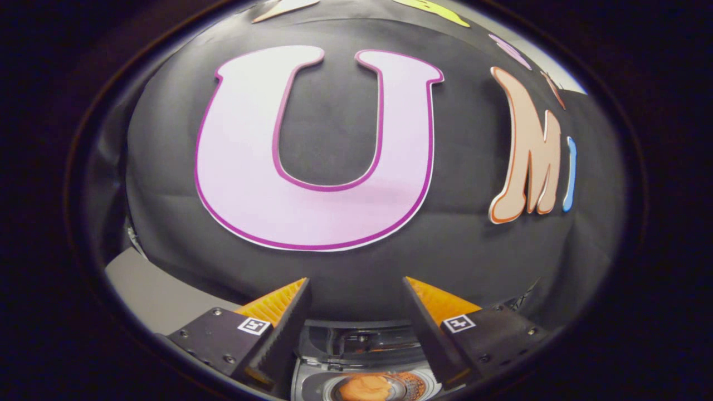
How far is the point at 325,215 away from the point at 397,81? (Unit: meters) Approximately 0.182 meters.
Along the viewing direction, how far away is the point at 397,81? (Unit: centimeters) The depth is 14.8 centimeters.
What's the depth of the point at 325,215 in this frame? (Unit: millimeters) About 170 millimeters.
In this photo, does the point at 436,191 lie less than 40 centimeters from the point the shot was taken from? yes
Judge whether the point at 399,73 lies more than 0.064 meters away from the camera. yes
